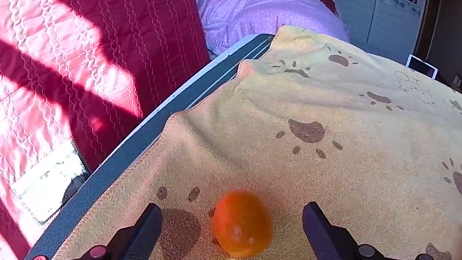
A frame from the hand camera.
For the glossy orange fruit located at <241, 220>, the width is 0.037 m.
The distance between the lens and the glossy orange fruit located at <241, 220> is 0.128 m.
